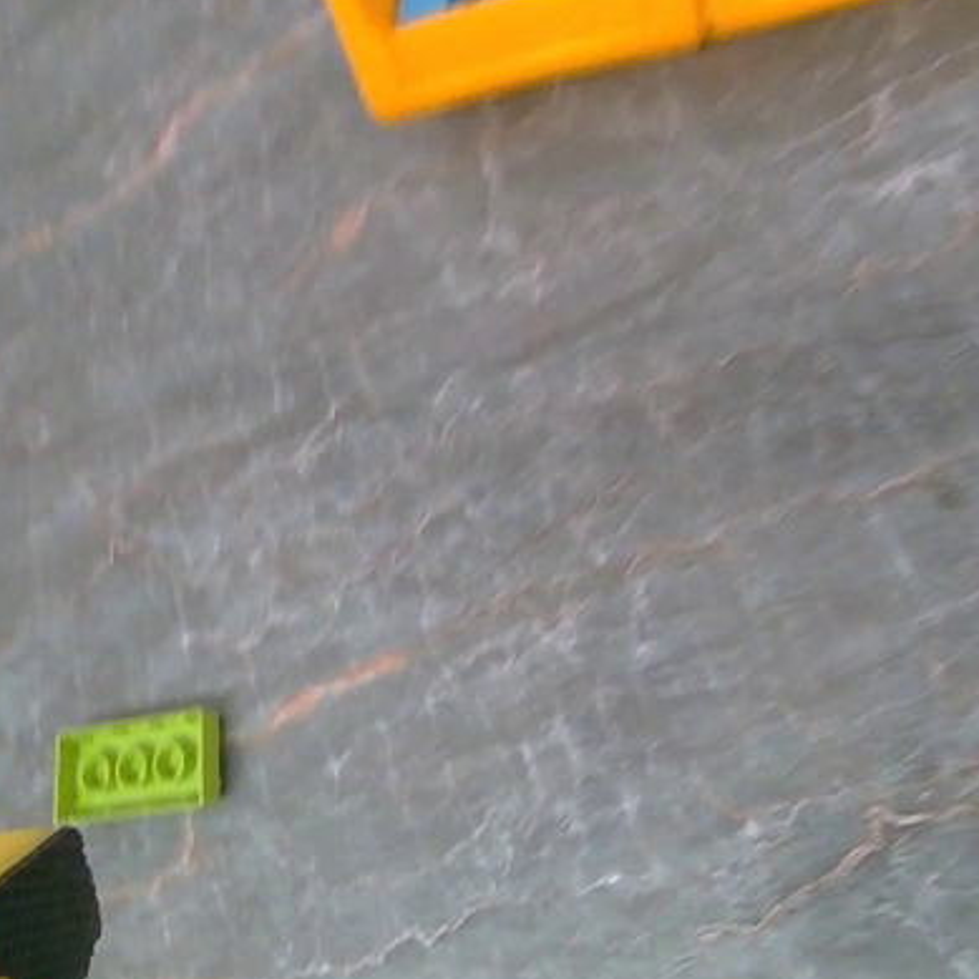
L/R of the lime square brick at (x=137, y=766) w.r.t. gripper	left
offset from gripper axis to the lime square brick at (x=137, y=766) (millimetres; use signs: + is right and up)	-144, -160
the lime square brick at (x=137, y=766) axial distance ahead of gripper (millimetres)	200
